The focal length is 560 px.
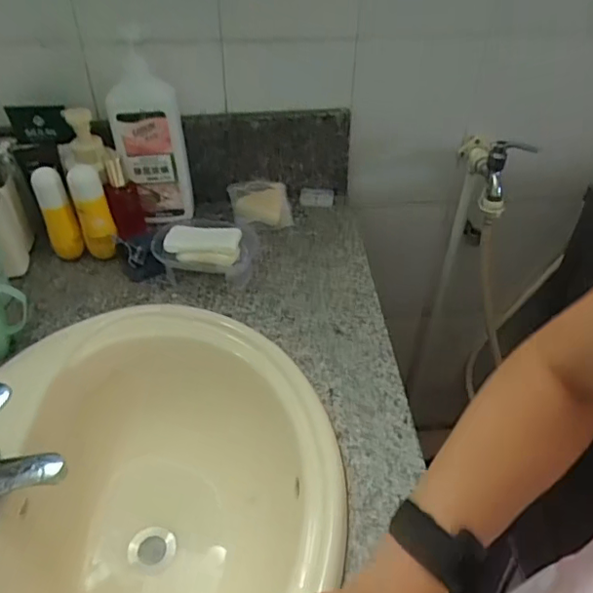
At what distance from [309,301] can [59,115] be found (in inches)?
17.33

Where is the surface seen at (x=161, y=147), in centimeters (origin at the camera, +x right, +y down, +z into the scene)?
(-19.6, -21.6, 81.5)

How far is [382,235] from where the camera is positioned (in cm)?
107.3

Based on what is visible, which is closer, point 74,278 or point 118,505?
point 118,505

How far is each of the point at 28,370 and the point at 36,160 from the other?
304mm

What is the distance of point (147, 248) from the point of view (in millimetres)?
784

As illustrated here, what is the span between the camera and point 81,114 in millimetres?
774

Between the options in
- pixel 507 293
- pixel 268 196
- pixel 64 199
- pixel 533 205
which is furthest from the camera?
pixel 507 293

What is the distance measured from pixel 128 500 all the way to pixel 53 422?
0.435 ft

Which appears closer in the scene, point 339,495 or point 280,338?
point 339,495

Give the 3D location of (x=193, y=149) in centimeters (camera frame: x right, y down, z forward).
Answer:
(-15.8, -22.5, 86.2)

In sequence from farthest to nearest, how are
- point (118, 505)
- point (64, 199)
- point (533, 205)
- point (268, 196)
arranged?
point (533, 205) → point (268, 196) → point (64, 199) → point (118, 505)

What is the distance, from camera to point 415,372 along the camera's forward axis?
1.40 meters

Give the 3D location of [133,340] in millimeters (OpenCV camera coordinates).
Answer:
(-207, 56, 711)

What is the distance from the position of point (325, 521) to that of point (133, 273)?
0.44m

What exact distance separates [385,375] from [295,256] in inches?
9.72

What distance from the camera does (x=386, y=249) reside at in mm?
1104

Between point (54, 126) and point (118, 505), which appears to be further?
point (54, 126)

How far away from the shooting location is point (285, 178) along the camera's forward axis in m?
0.92

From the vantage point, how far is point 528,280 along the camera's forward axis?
47.99 inches

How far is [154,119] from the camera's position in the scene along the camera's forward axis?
30.55 inches

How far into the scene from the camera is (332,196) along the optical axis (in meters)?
0.94

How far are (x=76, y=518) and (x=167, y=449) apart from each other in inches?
5.07
